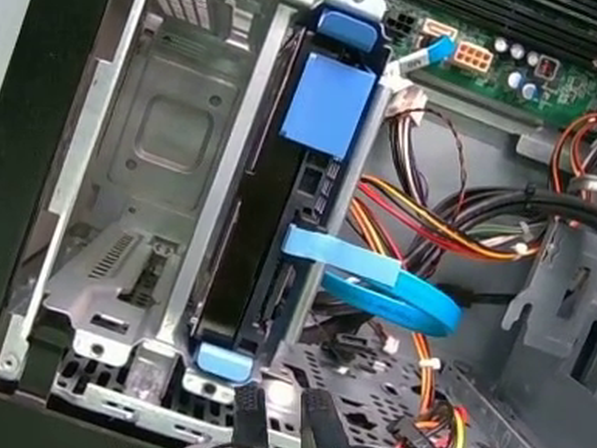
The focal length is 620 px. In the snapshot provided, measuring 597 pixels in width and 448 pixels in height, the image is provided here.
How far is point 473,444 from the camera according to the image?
0.880 feet

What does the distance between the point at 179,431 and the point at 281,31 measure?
12.1cm

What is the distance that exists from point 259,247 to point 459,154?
0.192 m

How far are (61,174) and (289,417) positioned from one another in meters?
0.106

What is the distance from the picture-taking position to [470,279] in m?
0.361

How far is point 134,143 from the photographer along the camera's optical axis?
0.326 meters

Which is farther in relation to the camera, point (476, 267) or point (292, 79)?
point (476, 267)

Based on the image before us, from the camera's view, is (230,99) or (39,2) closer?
(39,2)

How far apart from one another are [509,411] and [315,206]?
20.7 centimetres

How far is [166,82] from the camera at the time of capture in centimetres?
32.2

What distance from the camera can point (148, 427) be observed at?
0.585 ft

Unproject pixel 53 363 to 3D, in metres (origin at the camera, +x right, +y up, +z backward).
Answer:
(-0.070, -0.040, -0.172)

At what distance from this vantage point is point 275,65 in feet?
0.597

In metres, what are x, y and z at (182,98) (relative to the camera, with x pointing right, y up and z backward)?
(-0.063, 0.068, -0.325)

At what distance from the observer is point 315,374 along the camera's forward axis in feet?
0.911

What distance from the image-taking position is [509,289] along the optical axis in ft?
1.183

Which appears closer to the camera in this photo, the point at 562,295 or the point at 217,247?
the point at 217,247

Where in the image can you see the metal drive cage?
(143, 132)
